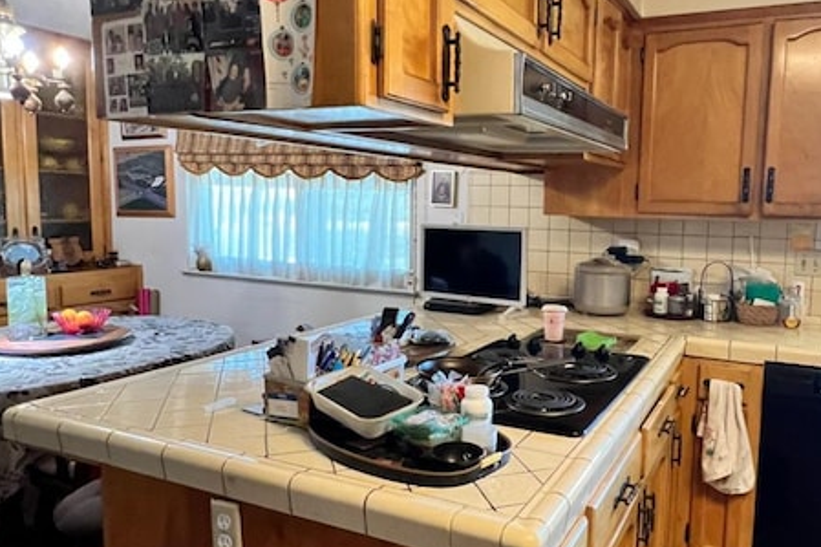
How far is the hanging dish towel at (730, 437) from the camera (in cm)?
227.3
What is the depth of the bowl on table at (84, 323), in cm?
280.0
